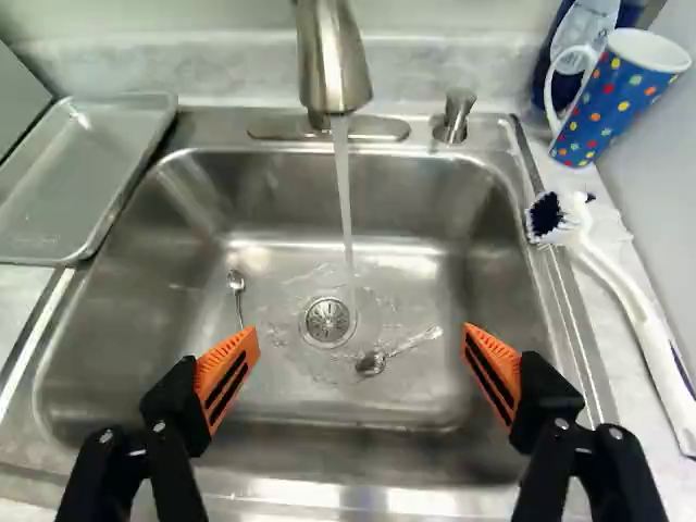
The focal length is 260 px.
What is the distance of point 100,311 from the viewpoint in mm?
323

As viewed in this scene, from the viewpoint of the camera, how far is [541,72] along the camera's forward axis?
0.372 meters

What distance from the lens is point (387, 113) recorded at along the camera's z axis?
0.433 meters

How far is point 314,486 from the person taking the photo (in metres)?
0.218

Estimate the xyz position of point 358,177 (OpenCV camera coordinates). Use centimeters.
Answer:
(0.0, -15.6, 43.4)

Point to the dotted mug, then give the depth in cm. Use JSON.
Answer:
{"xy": [616, 102], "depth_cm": 28.5}

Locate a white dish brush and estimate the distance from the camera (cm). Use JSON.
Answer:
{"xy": [626, 288], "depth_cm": 27.6}

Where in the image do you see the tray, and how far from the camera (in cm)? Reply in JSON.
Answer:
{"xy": [75, 179], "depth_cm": 38.2}

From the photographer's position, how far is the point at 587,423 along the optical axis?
23.5cm

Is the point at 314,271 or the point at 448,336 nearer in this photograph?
the point at 448,336

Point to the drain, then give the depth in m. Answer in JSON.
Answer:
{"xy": [327, 323], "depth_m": 0.509}

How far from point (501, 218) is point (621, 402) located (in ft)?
0.801

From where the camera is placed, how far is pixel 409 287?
0.517 meters

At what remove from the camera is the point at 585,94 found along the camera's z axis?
12.10 inches

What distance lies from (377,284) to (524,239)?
0.269 m

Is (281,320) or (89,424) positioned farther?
(281,320)

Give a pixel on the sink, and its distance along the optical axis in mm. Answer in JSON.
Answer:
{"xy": [104, 314], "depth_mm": 328}

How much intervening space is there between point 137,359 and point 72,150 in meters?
0.366

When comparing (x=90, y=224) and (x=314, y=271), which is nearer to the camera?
(x=90, y=224)

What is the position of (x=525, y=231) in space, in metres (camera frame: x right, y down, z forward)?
(0.213, -0.051, 0.330)

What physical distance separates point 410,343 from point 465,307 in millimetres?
118

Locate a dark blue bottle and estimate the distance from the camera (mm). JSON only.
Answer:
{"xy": [560, 60], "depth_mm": 336}

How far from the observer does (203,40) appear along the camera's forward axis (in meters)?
0.385
